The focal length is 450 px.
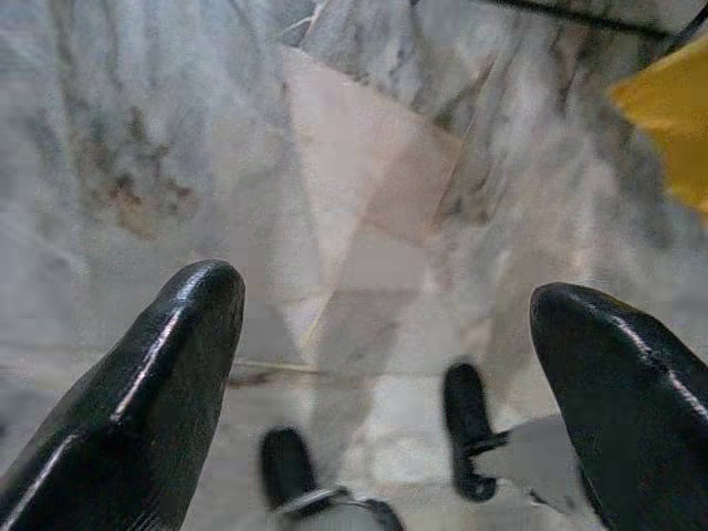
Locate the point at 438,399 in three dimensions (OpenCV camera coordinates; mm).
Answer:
(120, 207, 681)

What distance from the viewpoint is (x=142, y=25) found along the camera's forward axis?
0.664 metres

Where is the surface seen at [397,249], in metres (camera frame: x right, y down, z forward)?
(0.060, -0.023, 0.702)

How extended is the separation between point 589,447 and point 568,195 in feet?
2.726

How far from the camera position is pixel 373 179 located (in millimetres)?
711

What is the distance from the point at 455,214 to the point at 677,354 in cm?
68.9

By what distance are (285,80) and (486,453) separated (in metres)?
0.615

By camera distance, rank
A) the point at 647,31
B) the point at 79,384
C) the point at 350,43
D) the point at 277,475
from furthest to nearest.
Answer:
the point at 647,31, the point at 350,43, the point at 277,475, the point at 79,384

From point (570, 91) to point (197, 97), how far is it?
682 millimetres

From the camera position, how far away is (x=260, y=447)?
1.975ft

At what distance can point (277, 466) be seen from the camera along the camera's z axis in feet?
1.888

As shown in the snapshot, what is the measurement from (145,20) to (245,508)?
711 millimetres

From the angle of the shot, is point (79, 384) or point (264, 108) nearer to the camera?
point (79, 384)

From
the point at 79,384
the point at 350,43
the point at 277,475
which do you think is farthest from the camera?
the point at 350,43

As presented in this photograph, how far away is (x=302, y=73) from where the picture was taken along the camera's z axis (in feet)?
2.334

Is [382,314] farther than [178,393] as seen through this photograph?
Yes

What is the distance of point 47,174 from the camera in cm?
59.6

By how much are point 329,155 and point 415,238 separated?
188mm

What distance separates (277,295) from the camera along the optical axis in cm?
64.2

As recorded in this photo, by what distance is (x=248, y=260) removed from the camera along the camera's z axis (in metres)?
0.639

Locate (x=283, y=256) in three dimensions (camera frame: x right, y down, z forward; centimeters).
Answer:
(-11.0, -1.2, 65.3)

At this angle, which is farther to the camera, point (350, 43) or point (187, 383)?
point (350, 43)

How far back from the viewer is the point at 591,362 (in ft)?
0.262
